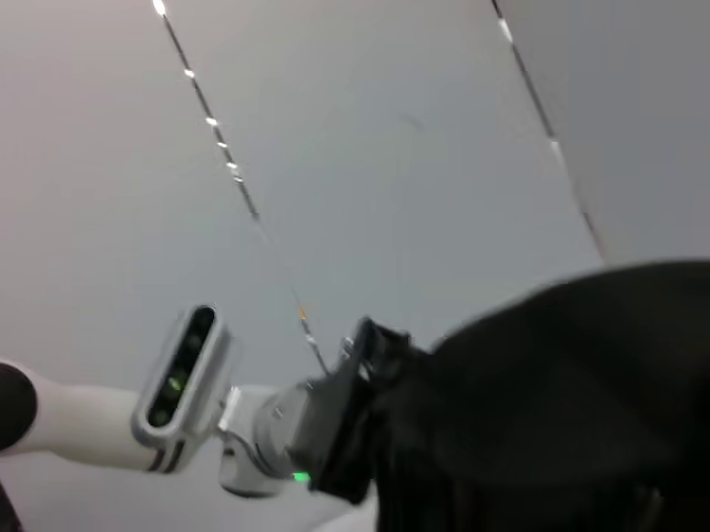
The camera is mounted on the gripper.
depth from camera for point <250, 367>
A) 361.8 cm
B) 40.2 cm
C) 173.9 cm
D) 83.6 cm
D)
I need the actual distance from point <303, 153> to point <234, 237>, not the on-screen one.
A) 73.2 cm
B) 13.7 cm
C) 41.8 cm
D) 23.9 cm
B)
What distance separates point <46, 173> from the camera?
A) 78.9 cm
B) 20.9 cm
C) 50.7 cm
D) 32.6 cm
A)
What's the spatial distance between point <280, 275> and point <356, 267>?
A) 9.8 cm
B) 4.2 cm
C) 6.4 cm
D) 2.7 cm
A)
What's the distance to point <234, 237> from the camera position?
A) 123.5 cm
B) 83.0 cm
B)
